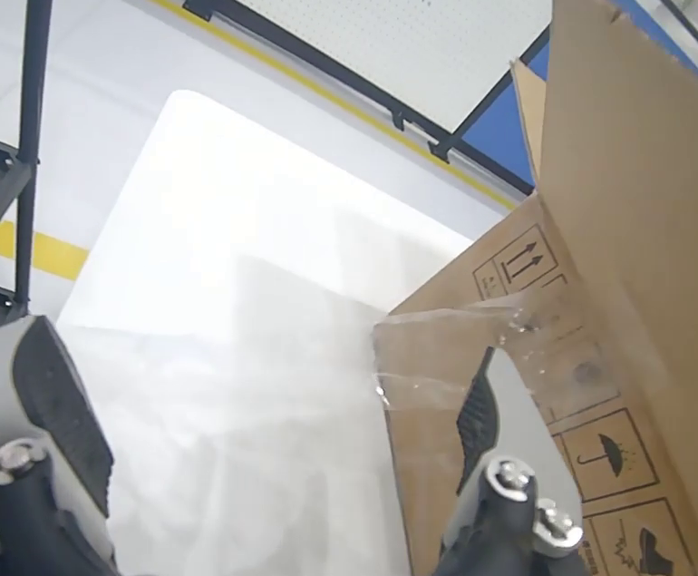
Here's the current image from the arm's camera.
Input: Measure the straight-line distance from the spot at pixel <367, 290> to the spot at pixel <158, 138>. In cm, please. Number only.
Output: 23.0
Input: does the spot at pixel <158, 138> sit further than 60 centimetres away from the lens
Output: nope
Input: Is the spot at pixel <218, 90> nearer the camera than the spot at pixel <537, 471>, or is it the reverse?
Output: spot at pixel <537, 471>
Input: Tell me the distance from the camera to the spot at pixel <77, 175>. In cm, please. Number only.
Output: 108.6
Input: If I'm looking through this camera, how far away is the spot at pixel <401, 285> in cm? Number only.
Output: 44.7
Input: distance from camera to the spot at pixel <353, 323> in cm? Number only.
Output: 37.4
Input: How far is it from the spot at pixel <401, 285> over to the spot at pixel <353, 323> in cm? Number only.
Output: 9.2
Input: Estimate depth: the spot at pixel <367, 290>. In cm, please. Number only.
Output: 41.1
